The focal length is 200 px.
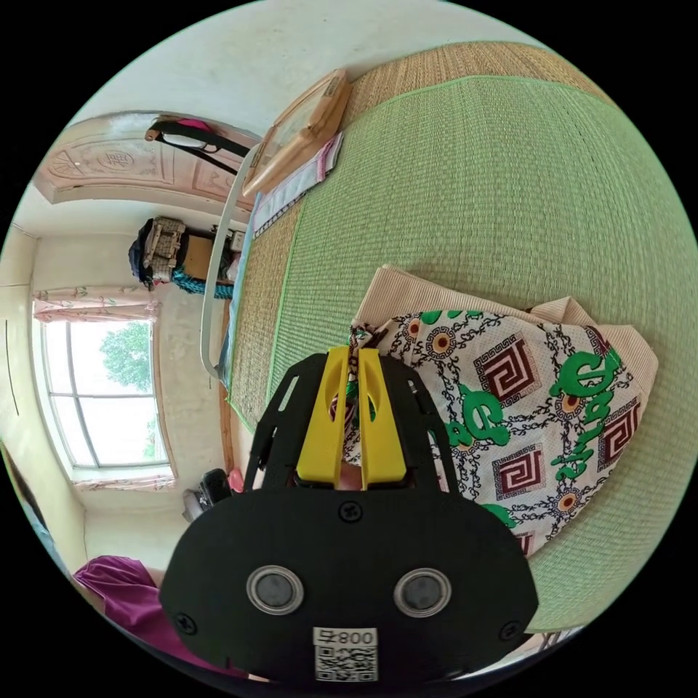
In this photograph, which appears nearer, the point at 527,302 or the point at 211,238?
the point at 527,302

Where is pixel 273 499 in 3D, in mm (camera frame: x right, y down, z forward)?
(-22, 39, 46)

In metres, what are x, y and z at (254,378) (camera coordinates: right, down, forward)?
(-0.250, 0.058, 0.484)

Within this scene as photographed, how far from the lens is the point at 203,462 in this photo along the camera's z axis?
2492 mm

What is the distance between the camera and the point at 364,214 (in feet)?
0.803

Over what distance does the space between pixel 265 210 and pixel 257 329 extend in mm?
339

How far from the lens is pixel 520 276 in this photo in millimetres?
129

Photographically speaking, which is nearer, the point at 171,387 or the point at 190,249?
the point at 190,249

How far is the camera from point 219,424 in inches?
104.75

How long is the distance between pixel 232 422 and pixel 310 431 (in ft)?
10.792

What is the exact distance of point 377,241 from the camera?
23.1 centimetres

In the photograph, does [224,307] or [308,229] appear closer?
[308,229]

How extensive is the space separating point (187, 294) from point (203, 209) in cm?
130.4

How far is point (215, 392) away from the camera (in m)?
2.566

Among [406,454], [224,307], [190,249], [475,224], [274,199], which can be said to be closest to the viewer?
[406,454]

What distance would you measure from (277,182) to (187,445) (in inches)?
136.48

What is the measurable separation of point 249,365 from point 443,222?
53.3cm

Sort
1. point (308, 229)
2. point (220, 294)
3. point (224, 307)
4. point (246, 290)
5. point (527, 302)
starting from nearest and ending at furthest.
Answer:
1. point (527, 302)
2. point (308, 229)
3. point (246, 290)
4. point (220, 294)
5. point (224, 307)

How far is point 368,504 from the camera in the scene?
46 mm

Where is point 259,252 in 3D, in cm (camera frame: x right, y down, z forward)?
(-25.9, -28.6, 49.4)

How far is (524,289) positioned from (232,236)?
2.170m

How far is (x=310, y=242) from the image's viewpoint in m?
0.329

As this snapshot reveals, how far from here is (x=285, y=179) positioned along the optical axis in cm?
37.8
